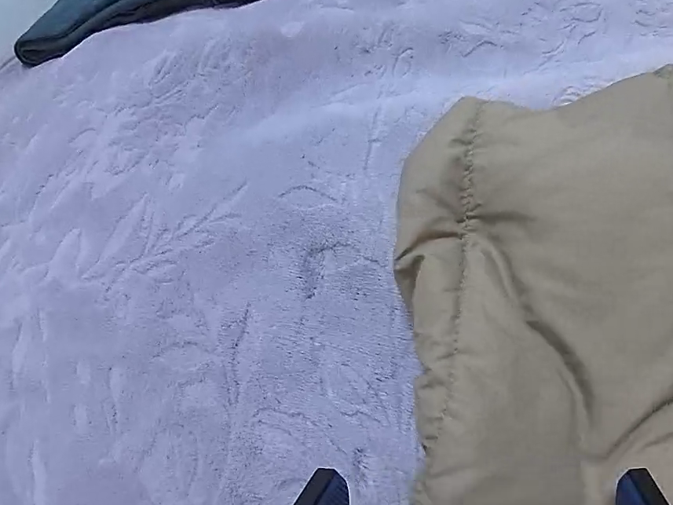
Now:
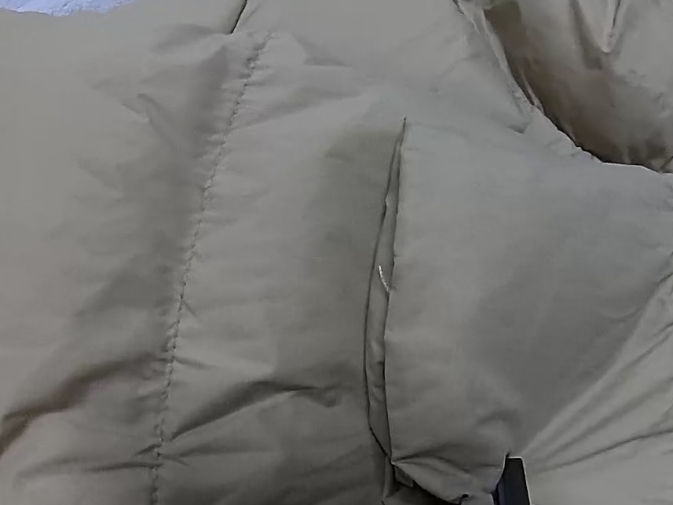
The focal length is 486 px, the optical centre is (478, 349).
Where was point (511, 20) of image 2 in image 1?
out of view
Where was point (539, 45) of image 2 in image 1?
out of view
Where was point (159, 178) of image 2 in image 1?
out of view
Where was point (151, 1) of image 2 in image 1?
[595, 108]
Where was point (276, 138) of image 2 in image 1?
out of view
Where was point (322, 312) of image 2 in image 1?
out of view
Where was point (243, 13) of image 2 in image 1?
out of view
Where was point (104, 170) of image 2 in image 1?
out of view
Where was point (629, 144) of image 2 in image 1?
out of view
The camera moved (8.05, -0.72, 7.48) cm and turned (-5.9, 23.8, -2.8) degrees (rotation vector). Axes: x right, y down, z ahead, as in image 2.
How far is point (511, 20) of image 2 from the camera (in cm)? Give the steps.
Same point in image 1: out of view, so can't triangulate
Estimated depth ≈ 13.7 cm
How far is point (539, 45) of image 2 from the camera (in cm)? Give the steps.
Same point in image 1: out of view, so can't triangulate
Estimated depth ≈ 13.9 cm
